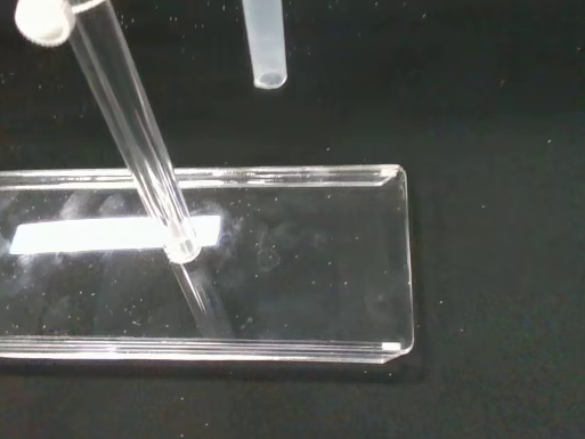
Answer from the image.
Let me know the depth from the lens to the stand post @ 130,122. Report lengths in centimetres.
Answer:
24 centimetres
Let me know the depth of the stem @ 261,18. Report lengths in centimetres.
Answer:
20 centimetres
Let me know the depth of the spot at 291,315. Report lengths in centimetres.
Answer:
29 centimetres
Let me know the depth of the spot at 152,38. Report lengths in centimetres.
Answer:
42 centimetres
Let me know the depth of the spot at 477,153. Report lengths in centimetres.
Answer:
34 centimetres
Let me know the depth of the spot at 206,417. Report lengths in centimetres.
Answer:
27 centimetres
